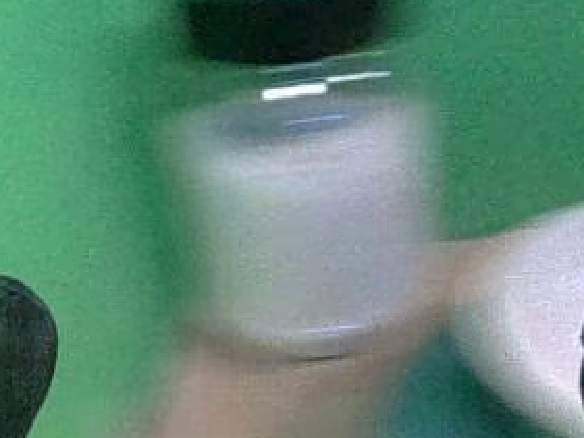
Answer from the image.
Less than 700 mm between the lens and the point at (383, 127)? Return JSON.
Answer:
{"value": true}
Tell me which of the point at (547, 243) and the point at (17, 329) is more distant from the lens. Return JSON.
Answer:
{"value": "point at (547, 243)"}
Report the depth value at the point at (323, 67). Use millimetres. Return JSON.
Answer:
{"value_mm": 308}
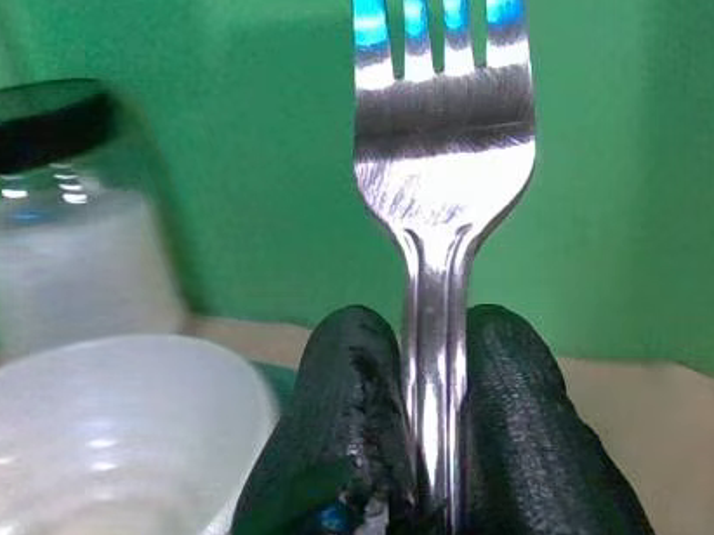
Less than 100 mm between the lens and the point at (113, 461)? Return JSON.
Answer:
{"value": false}
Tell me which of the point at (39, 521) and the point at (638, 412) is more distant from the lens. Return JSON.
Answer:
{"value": "point at (638, 412)"}
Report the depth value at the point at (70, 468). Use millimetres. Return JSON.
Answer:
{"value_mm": 284}
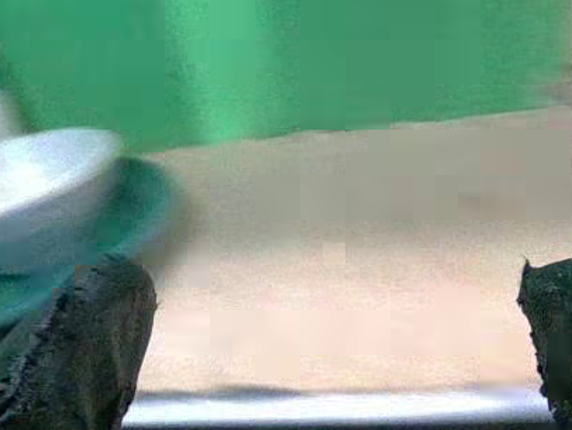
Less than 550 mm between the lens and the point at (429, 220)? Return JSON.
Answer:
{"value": true}
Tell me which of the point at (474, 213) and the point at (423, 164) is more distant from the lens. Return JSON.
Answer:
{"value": "point at (423, 164)"}
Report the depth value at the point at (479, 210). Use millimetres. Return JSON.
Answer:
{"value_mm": 366}
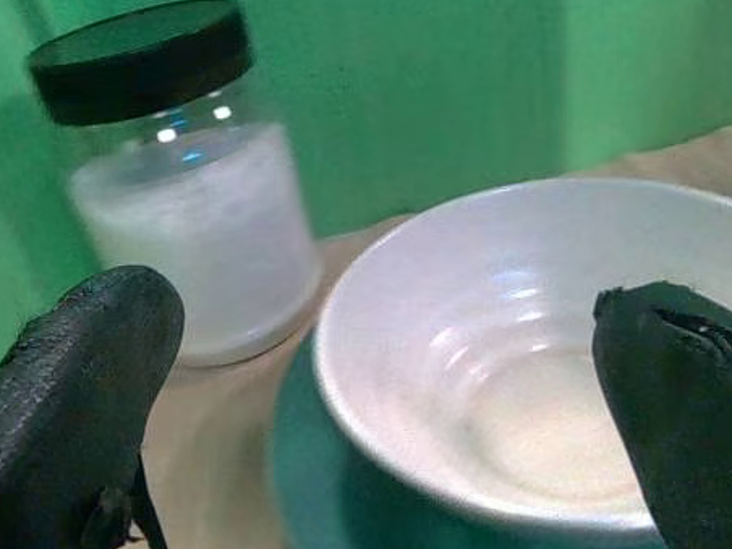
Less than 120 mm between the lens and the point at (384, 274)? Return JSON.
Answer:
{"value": false}
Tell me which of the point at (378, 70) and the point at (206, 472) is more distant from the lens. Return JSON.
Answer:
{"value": "point at (378, 70)"}
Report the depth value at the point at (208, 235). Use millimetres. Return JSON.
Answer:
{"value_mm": 303}
